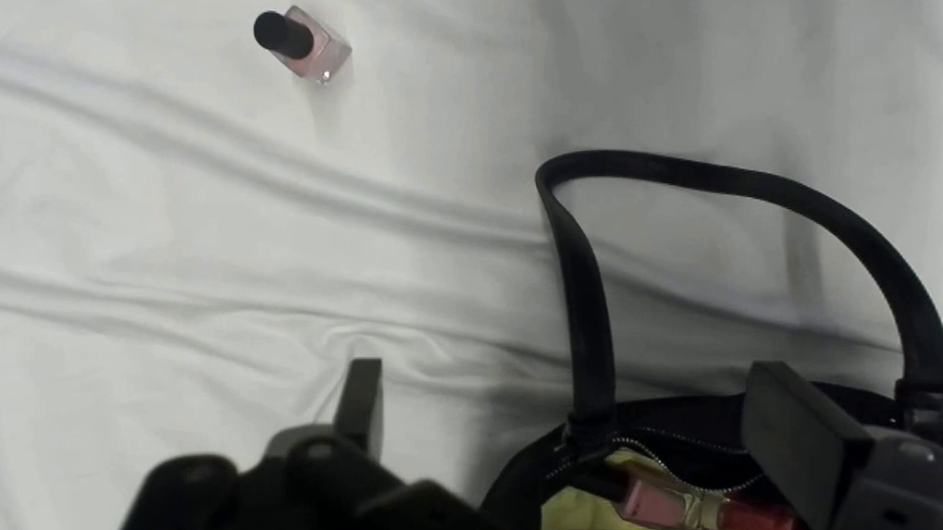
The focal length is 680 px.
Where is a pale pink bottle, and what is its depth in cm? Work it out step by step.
Pixel: (318, 50)
Edges: (283, 64), (316, 20)
Span in the image = sqrt((316 - 283)^2 + (64 - 20)^2) = 55 px
Actual span: about 2.9 cm
Distance from the camera = focal length * actual span / span in the image = 680 * 2.9 / 55 = 35.9 cm
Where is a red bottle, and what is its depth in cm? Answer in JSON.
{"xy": [758, 524], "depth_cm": 33.9}
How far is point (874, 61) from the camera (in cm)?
35.4
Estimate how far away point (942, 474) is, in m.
0.110
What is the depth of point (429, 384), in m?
0.418
